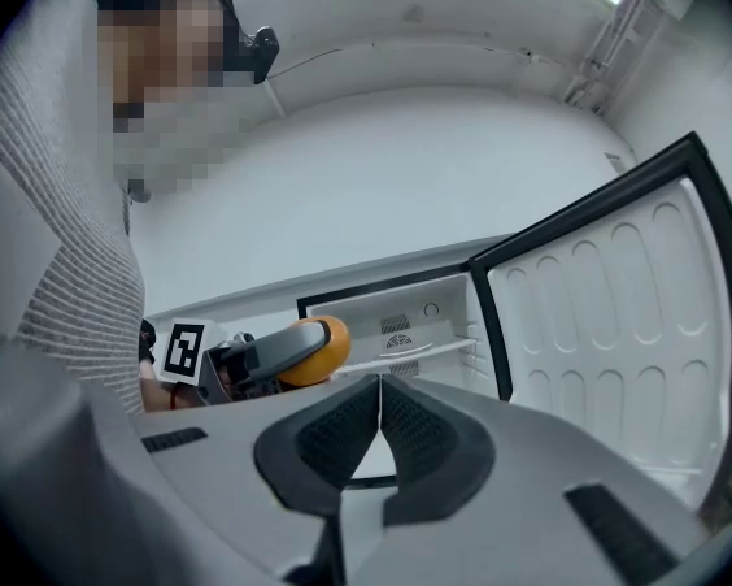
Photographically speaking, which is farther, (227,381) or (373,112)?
(373,112)

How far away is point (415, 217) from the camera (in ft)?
3.594

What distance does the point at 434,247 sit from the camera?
41.68 inches

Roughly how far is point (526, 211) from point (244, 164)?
7.191 ft

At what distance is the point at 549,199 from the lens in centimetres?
98.3

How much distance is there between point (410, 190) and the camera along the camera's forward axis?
1121mm

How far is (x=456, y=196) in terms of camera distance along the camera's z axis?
1078 mm

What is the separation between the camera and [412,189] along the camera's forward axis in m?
1.121

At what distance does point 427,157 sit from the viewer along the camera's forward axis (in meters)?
1.138

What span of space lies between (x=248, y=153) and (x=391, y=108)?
1.287m

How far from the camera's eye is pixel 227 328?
1180mm

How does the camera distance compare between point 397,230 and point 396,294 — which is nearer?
point 396,294

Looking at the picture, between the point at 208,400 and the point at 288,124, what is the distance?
2.062 m

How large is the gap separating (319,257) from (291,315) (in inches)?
15.00

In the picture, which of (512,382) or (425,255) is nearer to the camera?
(512,382)

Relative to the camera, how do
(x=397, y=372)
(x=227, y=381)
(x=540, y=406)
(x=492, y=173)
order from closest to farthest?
(x=227, y=381) → (x=540, y=406) → (x=397, y=372) → (x=492, y=173)

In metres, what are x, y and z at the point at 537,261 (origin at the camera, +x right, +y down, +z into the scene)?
(0.266, -0.045, 0.240)

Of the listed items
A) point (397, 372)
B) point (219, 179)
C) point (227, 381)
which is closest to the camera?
point (227, 381)

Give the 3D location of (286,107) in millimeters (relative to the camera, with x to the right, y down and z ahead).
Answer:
(-751, -1661, 1286)

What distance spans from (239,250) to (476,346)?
1440 millimetres

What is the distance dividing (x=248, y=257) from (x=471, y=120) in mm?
2027

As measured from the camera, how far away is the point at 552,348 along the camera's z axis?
0.228m

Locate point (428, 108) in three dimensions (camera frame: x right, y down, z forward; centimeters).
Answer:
(51.2, -154.3, 120.4)
